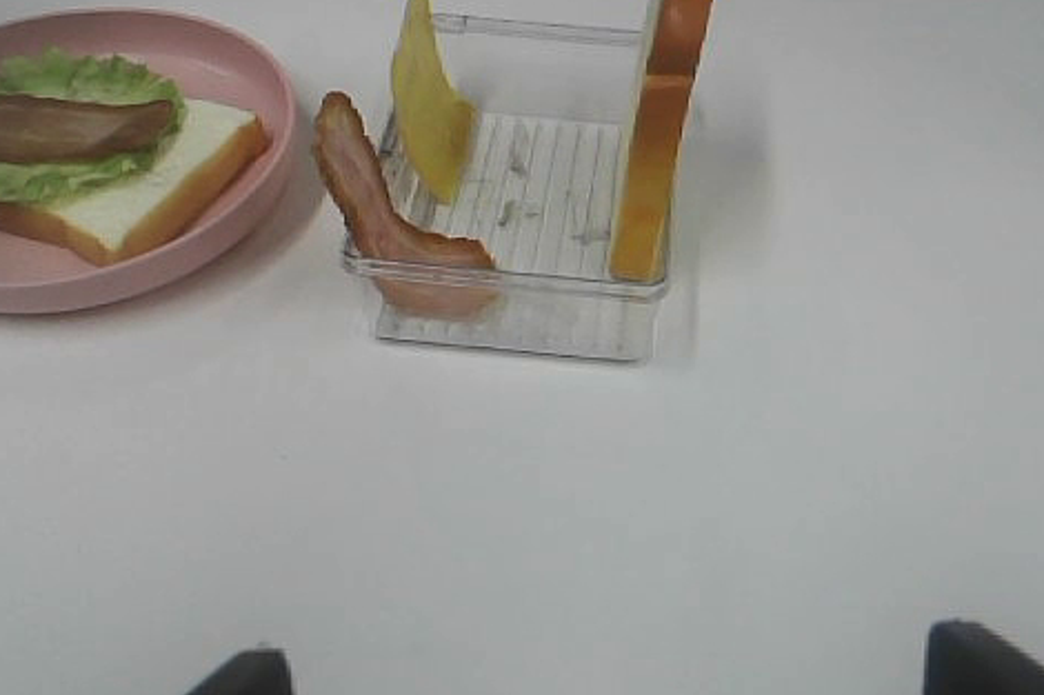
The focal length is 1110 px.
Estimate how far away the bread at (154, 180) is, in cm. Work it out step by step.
Physical span ≈ 11.5 cm
Endpoints: (25, 237), (263, 134)
Apparent span = sqrt((263 - 25)^2 + (237 - 134)^2) = 259 px
Distance = focal length * physical span / apparent span = 1110 * 11.5 / 259 = 49.3 cm
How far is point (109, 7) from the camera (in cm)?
56.9
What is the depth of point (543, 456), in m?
0.436
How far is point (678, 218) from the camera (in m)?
0.533
